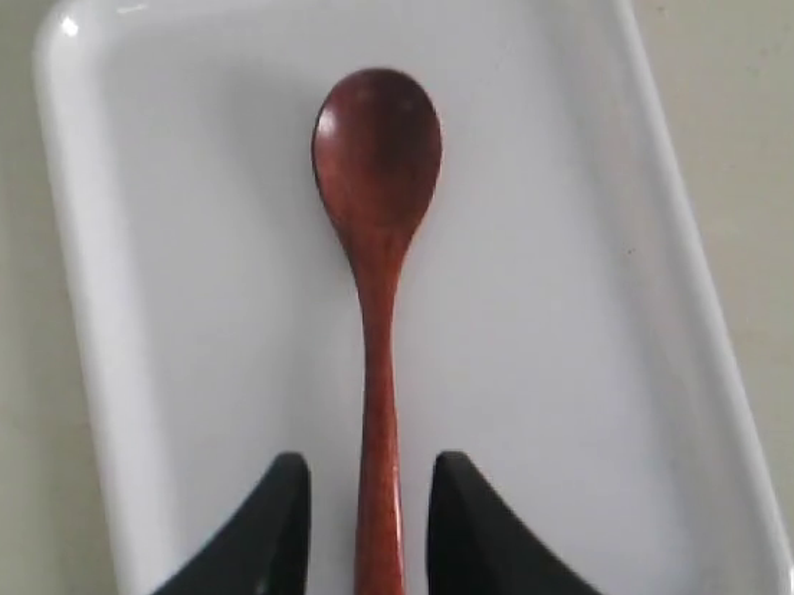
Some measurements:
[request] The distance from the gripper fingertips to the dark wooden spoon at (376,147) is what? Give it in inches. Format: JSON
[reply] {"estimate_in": 5.2}
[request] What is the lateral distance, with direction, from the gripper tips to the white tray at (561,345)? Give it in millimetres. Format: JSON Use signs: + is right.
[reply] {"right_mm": 62}
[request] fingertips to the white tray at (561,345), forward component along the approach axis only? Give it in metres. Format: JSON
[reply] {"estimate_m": 0.109}
